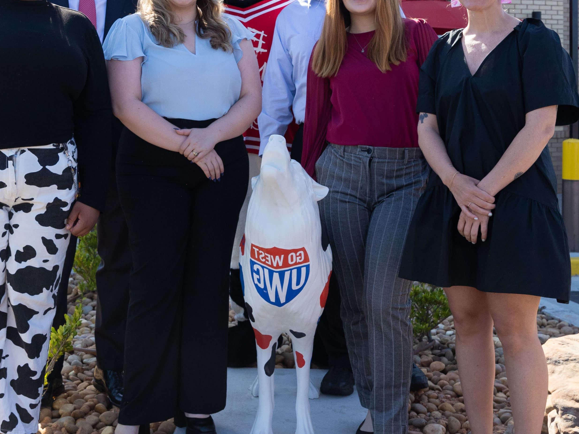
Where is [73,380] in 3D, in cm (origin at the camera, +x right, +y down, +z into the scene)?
(-110, 83, 372)

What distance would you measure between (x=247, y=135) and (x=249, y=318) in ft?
3.14

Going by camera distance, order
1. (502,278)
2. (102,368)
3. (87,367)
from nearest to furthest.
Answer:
1. (502,278)
2. (102,368)
3. (87,367)

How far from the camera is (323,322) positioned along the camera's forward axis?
3622mm

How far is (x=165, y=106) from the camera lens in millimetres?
2661

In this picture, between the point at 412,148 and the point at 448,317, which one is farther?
the point at 448,317

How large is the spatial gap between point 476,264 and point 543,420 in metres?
0.64

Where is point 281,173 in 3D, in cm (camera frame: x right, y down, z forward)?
(-3, -15, 252)

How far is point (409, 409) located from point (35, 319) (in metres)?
1.79

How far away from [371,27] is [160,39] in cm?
80

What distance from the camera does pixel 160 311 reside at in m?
2.76

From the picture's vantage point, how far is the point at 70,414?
10.9ft

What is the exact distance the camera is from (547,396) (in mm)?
2782

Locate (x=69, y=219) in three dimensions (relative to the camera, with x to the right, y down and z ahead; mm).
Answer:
(-806, 12, 2614)

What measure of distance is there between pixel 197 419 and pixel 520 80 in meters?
1.73

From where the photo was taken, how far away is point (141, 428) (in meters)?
2.96

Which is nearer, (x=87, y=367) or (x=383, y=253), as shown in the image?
(x=383, y=253)

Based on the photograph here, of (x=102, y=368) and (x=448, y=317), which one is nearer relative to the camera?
(x=102, y=368)

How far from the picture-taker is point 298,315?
2.72m

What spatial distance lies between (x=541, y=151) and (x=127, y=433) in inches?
72.3

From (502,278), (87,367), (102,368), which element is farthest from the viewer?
(87,367)

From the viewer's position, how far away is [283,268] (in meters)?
2.64

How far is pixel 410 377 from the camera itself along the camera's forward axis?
2865mm
